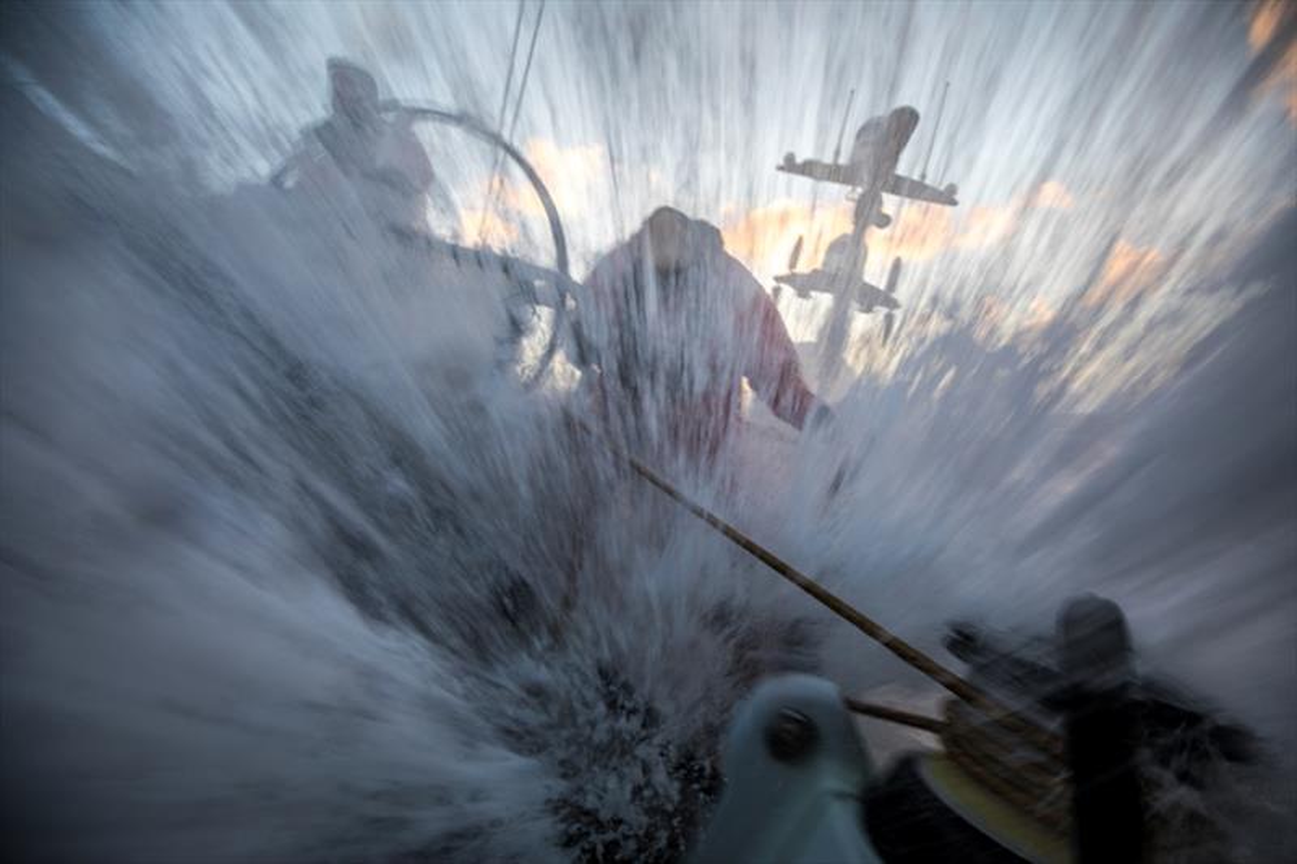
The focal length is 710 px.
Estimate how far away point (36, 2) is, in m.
2.070
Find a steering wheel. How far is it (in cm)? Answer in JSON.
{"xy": [508, 263], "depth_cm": 230.1}
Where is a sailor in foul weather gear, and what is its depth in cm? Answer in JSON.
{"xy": [686, 341], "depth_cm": 219.0}
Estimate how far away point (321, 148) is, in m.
2.376
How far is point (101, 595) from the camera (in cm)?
108.7
